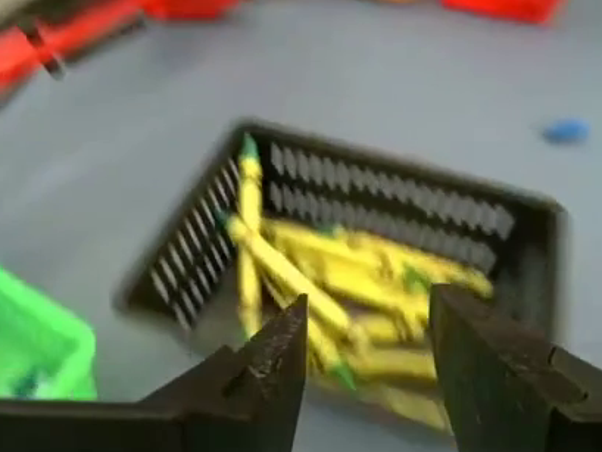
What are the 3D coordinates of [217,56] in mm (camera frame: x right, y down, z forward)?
(-63, -127, 357)

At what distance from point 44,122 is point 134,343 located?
0.176 metres

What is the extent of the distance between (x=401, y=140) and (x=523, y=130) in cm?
8.3

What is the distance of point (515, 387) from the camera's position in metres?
0.064

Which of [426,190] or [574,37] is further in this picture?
[574,37]

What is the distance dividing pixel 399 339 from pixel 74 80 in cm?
28.6

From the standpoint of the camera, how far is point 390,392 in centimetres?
18.6

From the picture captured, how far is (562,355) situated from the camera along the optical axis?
0.069 m

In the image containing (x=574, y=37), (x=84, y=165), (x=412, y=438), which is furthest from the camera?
(x=574, y=37)

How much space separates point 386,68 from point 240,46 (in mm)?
113

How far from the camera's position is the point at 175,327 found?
0.566ft

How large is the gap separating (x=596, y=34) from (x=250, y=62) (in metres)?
0.282

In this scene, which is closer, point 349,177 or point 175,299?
point 175,299

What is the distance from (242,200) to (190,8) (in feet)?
0.724

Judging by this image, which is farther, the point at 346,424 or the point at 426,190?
the point at 426,190

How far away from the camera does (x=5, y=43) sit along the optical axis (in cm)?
26.2

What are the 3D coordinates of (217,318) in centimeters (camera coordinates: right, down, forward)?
(-3.9, 4.4, 22.5)

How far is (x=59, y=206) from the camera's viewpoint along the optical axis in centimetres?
26.9

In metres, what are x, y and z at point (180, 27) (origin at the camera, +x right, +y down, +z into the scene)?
(-0.097, -0.160, 0.382)

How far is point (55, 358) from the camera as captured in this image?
187 millimetres

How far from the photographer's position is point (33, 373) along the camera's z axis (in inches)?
8.09

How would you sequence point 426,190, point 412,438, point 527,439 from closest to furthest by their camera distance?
point 527,439, point 412,438, point 426,190

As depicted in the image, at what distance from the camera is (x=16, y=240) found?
0.255 m
